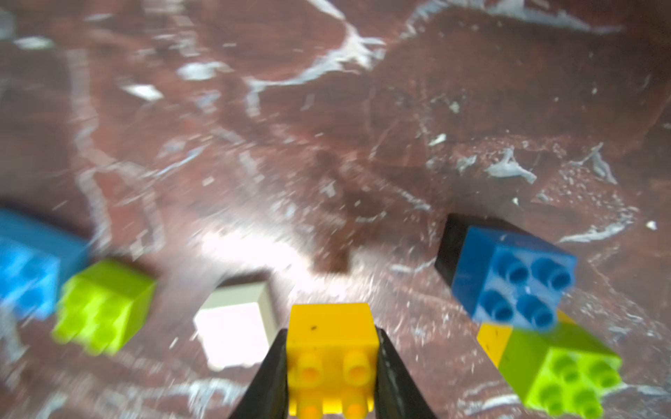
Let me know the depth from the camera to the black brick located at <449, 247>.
12.0 cm

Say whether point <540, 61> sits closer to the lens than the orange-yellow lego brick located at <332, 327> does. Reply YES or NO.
NO

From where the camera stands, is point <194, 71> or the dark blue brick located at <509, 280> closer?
the dark blue brick located at <509, 280>

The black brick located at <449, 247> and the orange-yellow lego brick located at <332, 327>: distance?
7.3 cm

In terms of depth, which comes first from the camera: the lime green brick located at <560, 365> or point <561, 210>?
the lime green brick located at <560, 365>

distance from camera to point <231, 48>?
10.7 cm

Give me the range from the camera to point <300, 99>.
11.2 cm

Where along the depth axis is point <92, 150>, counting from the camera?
11.9 cm

